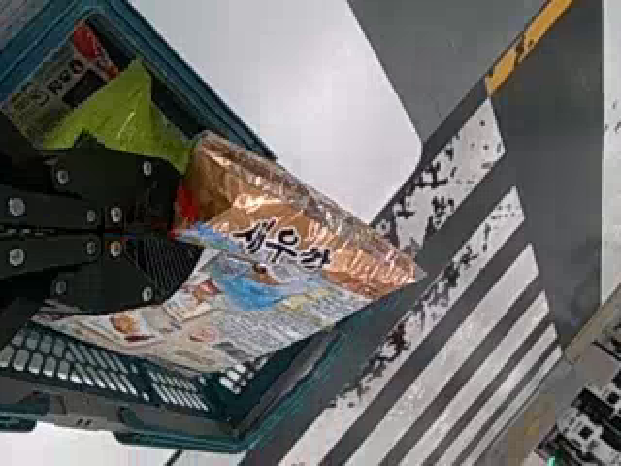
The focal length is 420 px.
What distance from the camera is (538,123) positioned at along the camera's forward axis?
216.0 centimetres

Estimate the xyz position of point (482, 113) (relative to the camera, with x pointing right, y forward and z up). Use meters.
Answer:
(0.772, 1.847, 0.537)

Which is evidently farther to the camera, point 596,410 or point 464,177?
point 596,410

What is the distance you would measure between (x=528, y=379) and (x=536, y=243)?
2684 millimetres

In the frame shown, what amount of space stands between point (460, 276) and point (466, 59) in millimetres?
1331

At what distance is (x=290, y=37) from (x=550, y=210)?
2954 millimetres

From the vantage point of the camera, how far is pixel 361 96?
447 mm

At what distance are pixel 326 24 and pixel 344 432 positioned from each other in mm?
2640

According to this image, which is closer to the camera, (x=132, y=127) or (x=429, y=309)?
(x=132, y=127)

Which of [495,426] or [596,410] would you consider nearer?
[495,426]

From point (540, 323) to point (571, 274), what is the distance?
1.825 ft

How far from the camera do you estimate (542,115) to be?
7.054ft

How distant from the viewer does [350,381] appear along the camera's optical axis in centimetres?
233.3

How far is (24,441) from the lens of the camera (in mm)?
426

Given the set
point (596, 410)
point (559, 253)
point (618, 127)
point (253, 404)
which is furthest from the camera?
point (596, 410)

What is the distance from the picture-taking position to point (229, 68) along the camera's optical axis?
0.351m

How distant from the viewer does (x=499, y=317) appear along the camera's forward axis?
3.232 m

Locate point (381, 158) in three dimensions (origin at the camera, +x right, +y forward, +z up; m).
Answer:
(0.087, 0.510, 0.091)

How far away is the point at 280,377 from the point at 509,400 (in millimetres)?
5305

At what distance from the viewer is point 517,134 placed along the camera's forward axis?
6.890 ft

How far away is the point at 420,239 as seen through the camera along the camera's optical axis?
6.700ft

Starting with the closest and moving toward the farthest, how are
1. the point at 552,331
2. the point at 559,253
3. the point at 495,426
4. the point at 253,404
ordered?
1. the point at 253,404
2. the point at 559,253
3. the point at 552,331
4. the point at 495,426

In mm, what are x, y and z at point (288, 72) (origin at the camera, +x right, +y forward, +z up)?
(-20, 384, 146)
